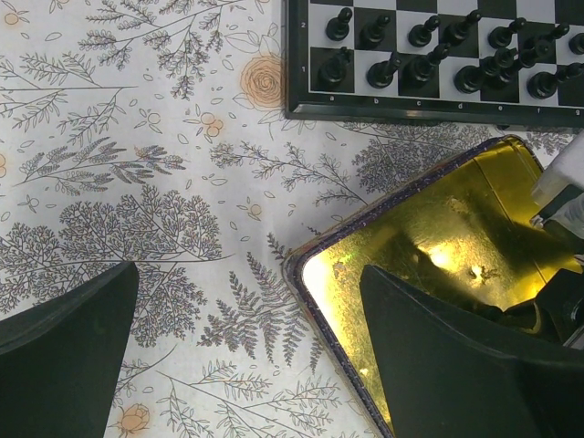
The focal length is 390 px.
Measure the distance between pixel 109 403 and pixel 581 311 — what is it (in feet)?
0.618

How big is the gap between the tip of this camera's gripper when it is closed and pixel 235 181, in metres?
0.135

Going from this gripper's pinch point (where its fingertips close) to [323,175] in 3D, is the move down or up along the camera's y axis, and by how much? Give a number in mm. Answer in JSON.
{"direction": "up", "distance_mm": 51}

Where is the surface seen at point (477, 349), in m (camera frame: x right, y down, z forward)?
(0.035, 0.024, 0.076)

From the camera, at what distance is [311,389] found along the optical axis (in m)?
0.273

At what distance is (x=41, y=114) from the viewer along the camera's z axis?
0.815 ft

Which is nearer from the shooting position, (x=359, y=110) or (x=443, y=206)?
(x=359, y=110)

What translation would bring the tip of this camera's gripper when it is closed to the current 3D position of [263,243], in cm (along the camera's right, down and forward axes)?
(-0.5, -0.3, 12.5)

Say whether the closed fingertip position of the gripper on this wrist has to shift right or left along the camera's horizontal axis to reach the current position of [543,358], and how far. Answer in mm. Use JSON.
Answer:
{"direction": "right", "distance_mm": 56}

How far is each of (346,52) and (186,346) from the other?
22.8 cm

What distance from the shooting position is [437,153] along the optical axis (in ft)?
1.003

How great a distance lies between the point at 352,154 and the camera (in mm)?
292

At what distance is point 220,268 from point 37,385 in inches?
7.51

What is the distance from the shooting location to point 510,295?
0.305 meters

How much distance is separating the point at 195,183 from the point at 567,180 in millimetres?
203

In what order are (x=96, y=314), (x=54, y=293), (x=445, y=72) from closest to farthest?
1. (x=96, y=314)
2. (x=54, y=293)
3. (x=445, y=72)

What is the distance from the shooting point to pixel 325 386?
275 mm

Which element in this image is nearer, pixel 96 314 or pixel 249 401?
pixel 96 314

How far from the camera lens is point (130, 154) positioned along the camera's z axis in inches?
10.19

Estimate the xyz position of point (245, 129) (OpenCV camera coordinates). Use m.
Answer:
(-0.033, -0.064, 0.277)

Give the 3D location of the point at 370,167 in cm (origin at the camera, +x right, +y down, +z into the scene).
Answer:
(5.6, -3.8, 29.4)

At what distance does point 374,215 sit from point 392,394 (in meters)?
0.140

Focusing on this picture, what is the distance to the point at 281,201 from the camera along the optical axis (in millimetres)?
278

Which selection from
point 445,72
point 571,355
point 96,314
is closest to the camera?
point 571,355

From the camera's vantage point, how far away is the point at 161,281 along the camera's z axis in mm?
257

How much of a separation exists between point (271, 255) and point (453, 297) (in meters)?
0.137

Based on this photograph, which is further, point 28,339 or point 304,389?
point 304,389
